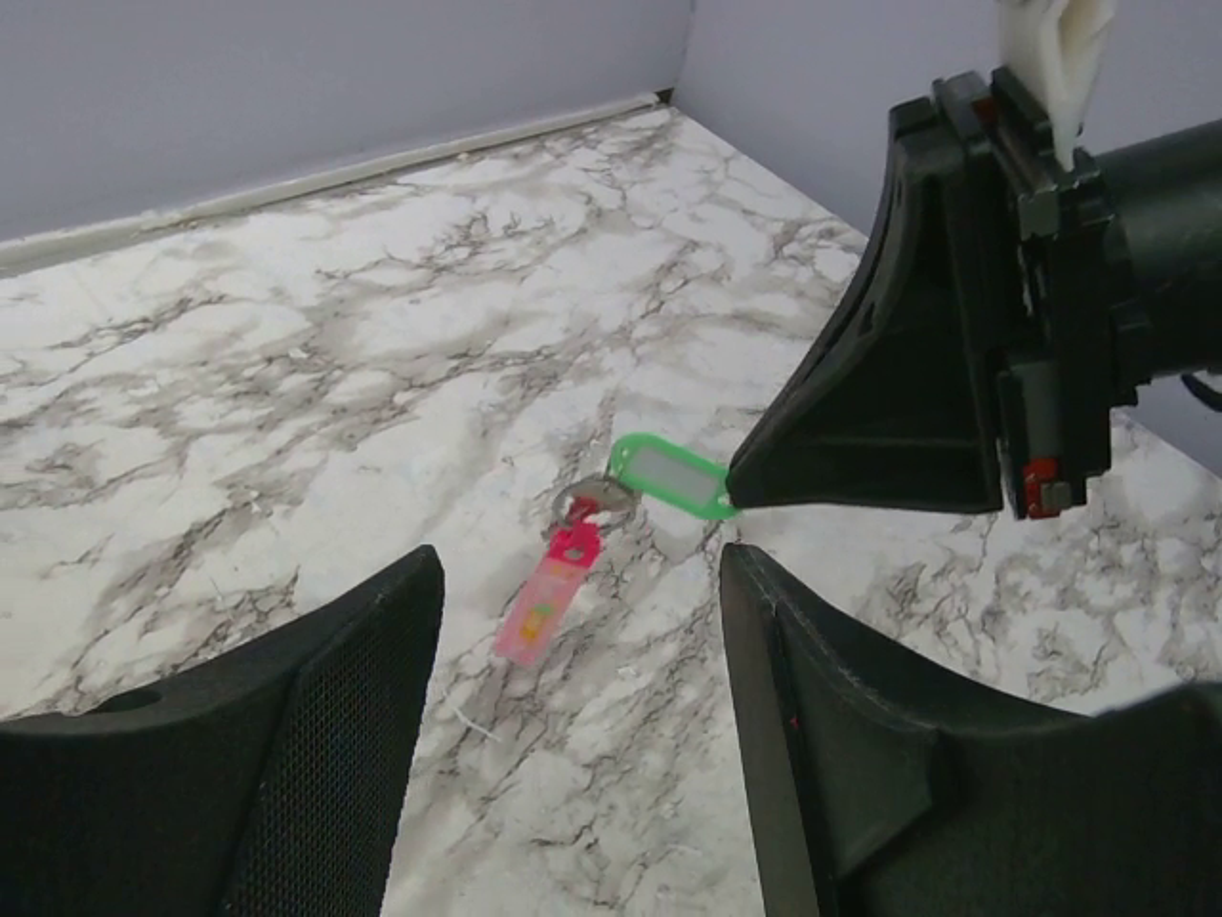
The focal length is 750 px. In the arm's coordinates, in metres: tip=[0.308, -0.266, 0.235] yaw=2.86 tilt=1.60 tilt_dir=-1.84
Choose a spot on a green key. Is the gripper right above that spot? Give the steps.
Green key: pixel (646, 463)
Going straight down, the gripper lands at: (490, 861)
Offset right in the image: about 0.029 m
Offset up in the image: about 0.079 m
Image right, in the arm's axes = (cos(yaw), sin(yaw)) = (cos(2.86), sin(2.86)) = (-0.961, 0.278)
Image up, in the arm's axes = (-sin(yaw), cos(yaw)) = (-0.278, -0.961)
Move = offset right * image right + offset up * image up = 0.029 * (-0.961, 0.278) + 0.079 * (-0.278, -0.961) = (-0.050, -0.068) m
Target = tip + move = (0.308, -0.266) + (-0.050, -0.068) = (0.258, -0.334) m
Length of the move = sqrt((-0.050)^2 + (-0.068)^2) = 0.084 m
Lined up (within 0.02 m)? 0.084 >= 0.02, so no
